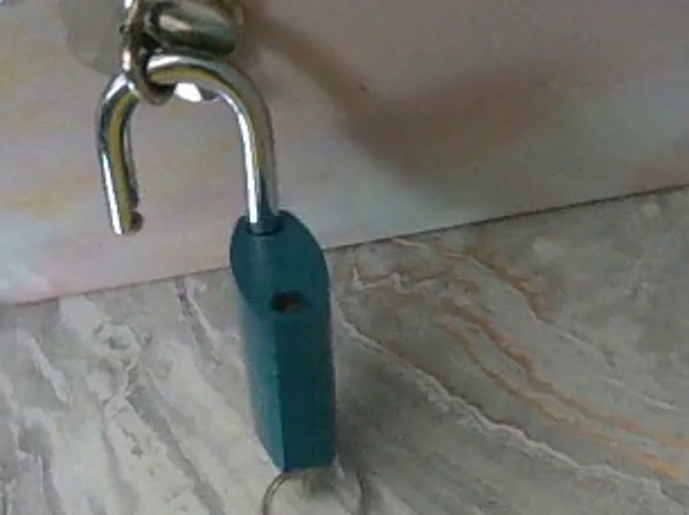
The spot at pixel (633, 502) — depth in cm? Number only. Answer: 10
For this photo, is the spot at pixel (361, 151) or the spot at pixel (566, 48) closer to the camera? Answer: spot at pixel (566, 48)
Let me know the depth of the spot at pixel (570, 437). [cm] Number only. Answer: 11
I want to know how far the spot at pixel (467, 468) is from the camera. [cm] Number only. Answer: 11
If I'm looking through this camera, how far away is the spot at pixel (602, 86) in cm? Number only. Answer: 10
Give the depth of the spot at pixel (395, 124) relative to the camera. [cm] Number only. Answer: 11
